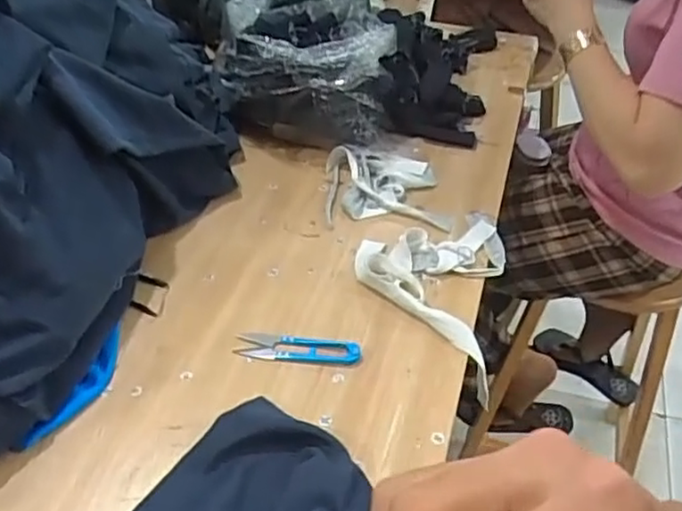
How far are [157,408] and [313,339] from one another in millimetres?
156

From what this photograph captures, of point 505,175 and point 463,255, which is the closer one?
point 463,255

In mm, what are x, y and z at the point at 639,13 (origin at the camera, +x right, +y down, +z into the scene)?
(354, -286, 770)

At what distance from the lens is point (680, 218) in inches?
32.67

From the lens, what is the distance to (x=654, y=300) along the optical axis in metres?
0.92

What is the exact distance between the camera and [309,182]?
866 mm

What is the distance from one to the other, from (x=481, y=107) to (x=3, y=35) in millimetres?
633

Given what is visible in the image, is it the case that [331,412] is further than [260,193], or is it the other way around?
[260,193]

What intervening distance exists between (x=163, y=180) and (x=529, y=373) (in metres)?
0.75

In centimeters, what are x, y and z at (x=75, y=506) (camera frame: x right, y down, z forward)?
(-20.7, 19.8, 53.0)

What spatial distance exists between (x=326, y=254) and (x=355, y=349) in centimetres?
15.0

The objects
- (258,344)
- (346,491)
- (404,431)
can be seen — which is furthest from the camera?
(258,344)

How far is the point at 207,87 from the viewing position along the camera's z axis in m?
0.94

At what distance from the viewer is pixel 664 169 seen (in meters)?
0.66

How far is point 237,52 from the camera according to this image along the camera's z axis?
2.720 ft

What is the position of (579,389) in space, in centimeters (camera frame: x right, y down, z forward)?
(59.4, 33.4, 160.0)

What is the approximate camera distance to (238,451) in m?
0.54

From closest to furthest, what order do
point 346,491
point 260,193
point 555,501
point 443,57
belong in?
point 555,501 → point 346,491 → point 260,193 → point 443,57

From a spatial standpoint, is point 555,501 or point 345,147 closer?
point 555,501

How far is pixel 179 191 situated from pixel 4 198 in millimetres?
223

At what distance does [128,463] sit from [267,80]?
19.56 inches

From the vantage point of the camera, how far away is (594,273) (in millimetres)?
884

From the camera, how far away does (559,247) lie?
0.89m
